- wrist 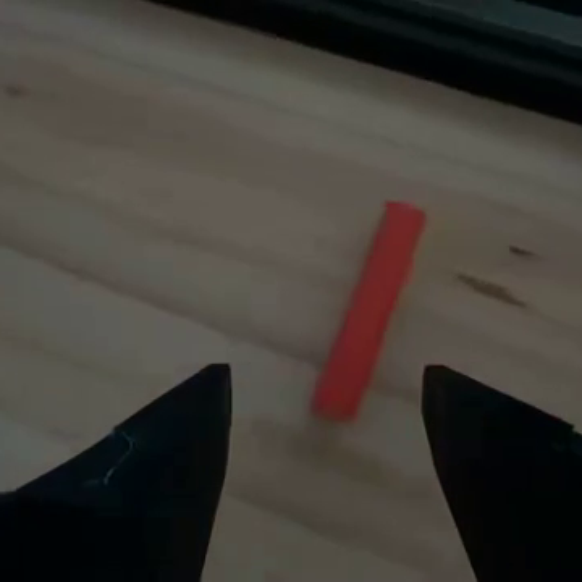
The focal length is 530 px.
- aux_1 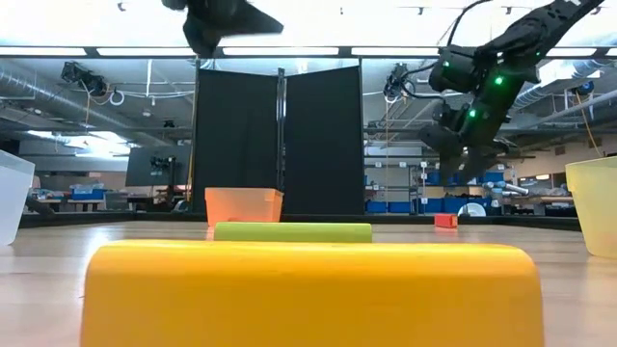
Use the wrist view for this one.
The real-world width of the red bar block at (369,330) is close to 1.5 cm.
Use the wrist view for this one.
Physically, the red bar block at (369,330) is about 7.9 cm in length.
